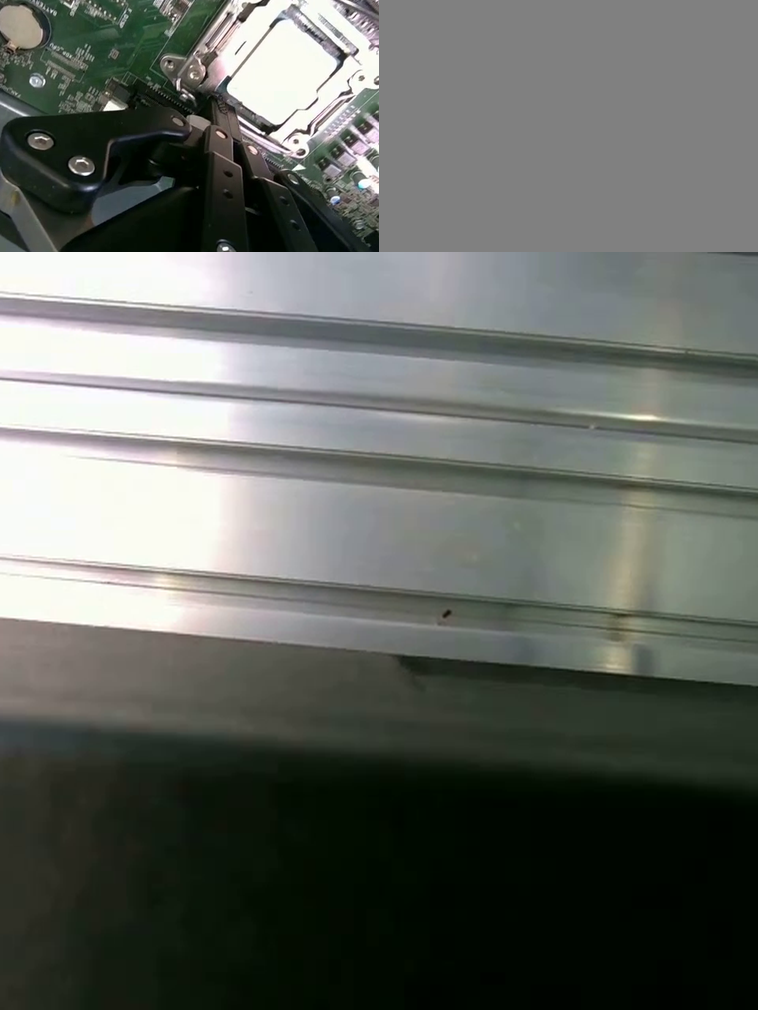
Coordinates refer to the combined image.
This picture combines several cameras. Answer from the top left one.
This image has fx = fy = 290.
**Question:** What is the distance between the camera and the cpu near (283, 65)?
**Answer:** 5.5 in

**Question:** What's the grasp width for the cpu near (283, 65)?
**Answer:** 1.7 in

